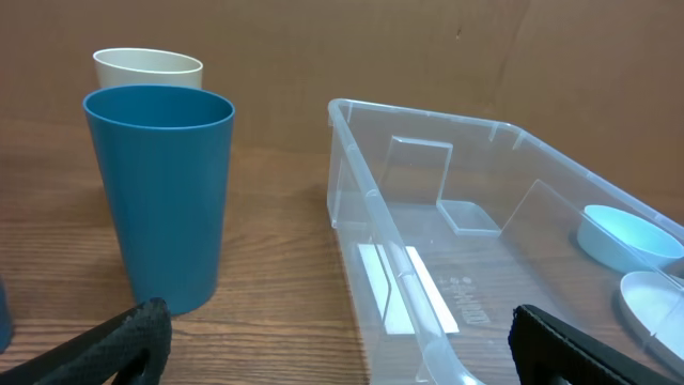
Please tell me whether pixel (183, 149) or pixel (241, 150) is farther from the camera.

Pixel (241, 150).

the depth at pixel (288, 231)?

Roughly 16 in.

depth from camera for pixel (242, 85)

Roughly 22 in.

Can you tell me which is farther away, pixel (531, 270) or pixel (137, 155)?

Pixel (531, 270).

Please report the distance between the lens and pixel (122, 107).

Roughly 10 in.

